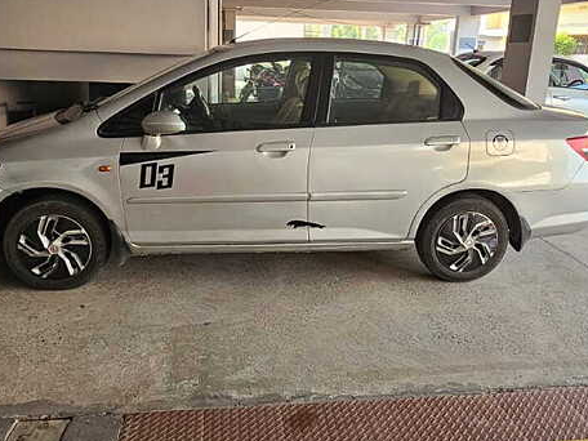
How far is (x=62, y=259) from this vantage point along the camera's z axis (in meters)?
3.84

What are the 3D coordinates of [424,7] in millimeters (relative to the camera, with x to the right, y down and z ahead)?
(4137, -6746, 17756)

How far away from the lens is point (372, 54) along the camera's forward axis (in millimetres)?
3878

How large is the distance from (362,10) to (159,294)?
17489mm

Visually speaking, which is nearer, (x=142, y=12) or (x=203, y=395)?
(x=203, y=395)

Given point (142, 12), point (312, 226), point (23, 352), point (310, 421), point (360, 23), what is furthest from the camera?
point (360, 23)

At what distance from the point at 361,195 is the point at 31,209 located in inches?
85.7

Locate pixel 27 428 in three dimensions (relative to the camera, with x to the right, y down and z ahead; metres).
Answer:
(-1.20, 0.94, 2.61)

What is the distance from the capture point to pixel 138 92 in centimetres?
372

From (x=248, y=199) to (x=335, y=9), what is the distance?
53.8ft

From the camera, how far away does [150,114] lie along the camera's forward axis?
12.0ft

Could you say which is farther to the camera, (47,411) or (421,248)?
(421,248)

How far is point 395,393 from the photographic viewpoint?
2920mm

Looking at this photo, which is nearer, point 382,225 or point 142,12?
point 382,225

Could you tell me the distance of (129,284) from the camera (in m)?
4.05

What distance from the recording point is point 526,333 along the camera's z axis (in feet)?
11.6

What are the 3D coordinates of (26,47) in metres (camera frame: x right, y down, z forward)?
(-2.99, -1.94, 6.30)

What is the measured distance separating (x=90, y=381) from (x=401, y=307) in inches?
78.2

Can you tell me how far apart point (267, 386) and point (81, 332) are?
48.3 inches

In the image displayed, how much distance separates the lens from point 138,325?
3504 mm

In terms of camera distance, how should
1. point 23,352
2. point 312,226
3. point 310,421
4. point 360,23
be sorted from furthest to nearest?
point 360,23
point 312,226
point 23,352
point 310,421

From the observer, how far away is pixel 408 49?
3.96 meters

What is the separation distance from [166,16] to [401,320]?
4531mm
